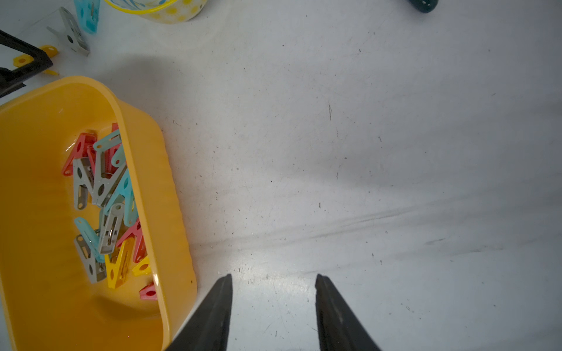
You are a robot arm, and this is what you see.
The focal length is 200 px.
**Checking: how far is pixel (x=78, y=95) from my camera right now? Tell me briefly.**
About 18.1 centimeters from the camera.

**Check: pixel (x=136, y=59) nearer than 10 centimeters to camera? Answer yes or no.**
no

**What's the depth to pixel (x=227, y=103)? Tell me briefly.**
Looks like 21.0 centimeters.

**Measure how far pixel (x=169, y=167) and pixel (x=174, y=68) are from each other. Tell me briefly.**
My estimate is 10.4 centimeters.

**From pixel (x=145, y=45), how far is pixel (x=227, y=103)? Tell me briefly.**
Estimated: 12.0 centimeters.

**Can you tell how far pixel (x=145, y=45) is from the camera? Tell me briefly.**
It's 22.5 centimeters away.

